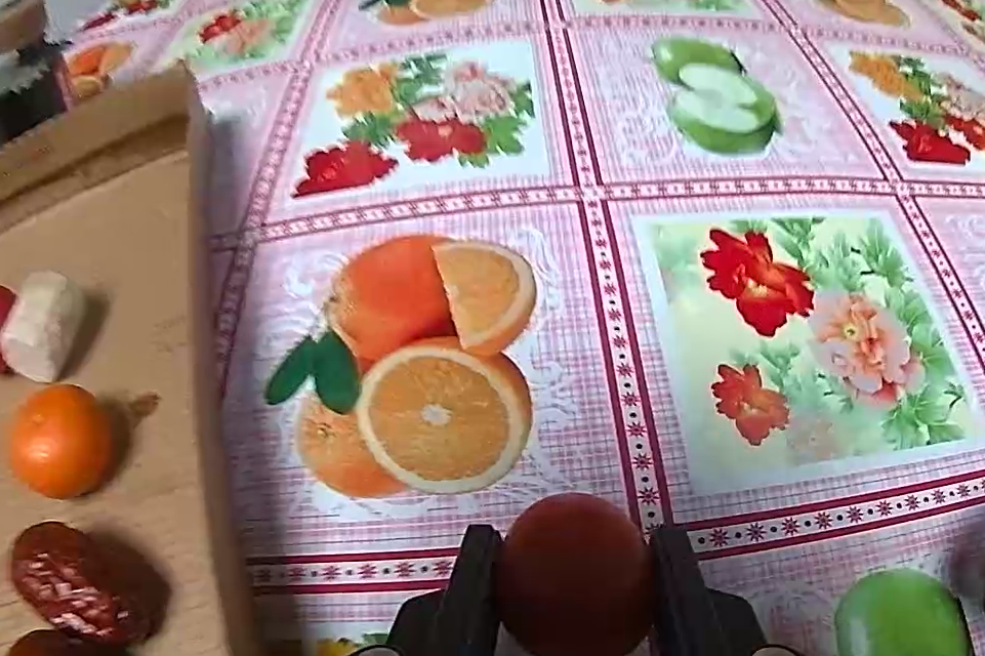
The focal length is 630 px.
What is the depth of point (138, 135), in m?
0.21
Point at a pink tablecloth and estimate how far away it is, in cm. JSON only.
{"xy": [809, 139], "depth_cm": 23.0}
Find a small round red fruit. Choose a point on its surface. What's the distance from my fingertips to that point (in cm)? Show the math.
Where the fingertips would meet: pixel (572, 545), depth ≈ 13.1 cm
Small round red fruit: pixel (574, 582), depth ≈ 10.3 cm
Ahead = object depth - fingertip depth = 10.3 - 13.1 = -2.8 cm
Right of the fingertips ≈ 0.0 cm
Down from the fingertips ≈ -0.1 cm
Distance = √(ahead² + right² + down²) = √((-2.8)² + 0.0² + (-0.1)²) = 2.8 cm
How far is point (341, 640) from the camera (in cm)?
13.5
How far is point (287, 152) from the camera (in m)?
0.23
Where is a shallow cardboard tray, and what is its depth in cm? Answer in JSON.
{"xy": [164, 285], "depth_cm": 18.6}
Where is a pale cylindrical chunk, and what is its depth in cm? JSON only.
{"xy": [46, 326], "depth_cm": 15.0}
